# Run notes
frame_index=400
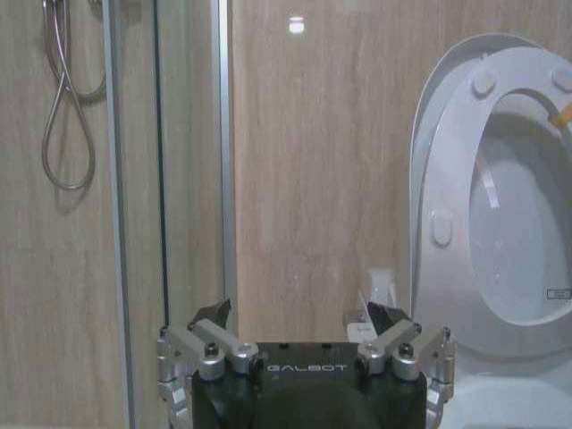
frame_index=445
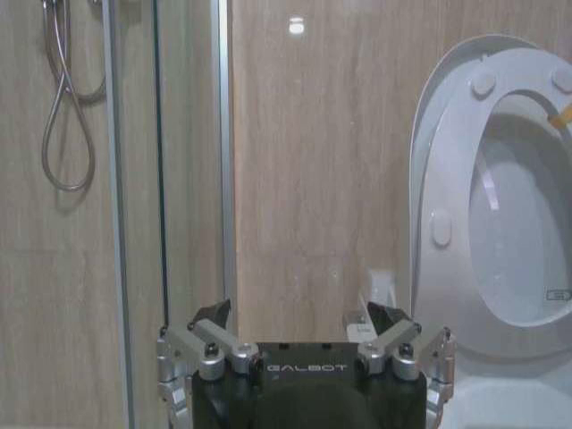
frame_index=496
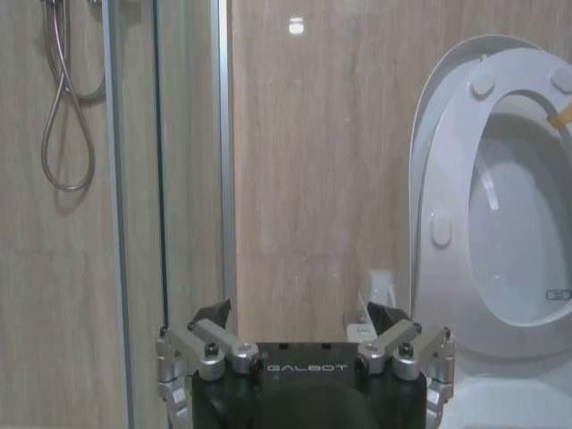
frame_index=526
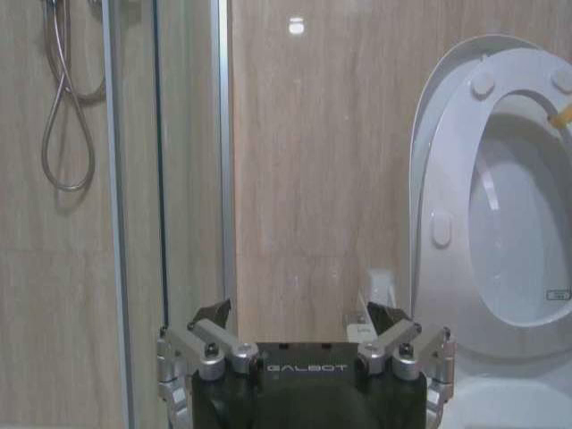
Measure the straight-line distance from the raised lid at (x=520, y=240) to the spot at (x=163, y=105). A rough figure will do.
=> about 70cm
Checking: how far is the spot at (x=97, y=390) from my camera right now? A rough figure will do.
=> about 91cm
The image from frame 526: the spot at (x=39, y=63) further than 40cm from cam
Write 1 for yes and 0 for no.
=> 1
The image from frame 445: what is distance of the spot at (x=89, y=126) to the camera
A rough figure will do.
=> about 86cm
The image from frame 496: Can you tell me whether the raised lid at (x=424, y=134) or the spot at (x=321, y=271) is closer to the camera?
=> the raised lid at (x=424, y=134)
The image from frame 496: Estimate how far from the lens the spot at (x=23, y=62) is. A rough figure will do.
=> about 86cm
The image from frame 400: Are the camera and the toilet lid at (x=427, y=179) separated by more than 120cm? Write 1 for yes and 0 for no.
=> 0
